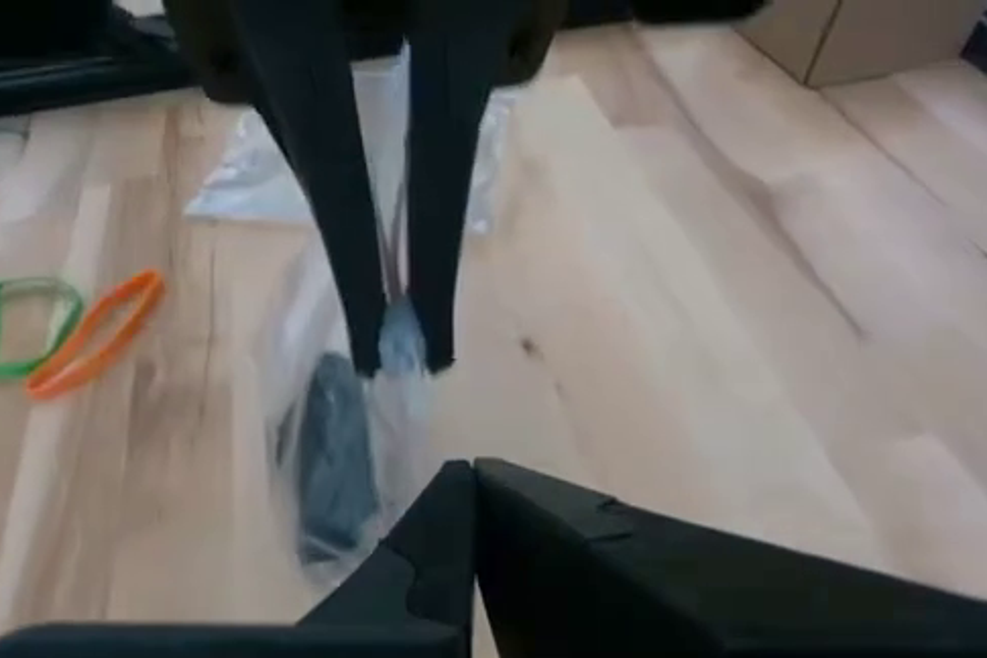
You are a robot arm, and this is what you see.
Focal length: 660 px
For the TCP to aim directly at the small cardboard box at pixel [841, 41], the required in-plane correction is 9.3 in to the right and 3.9 in up.
Looking down the gripper's axis, the fingertips are behind the small cardboard box at pixel [841, 41] by 12.6 in.
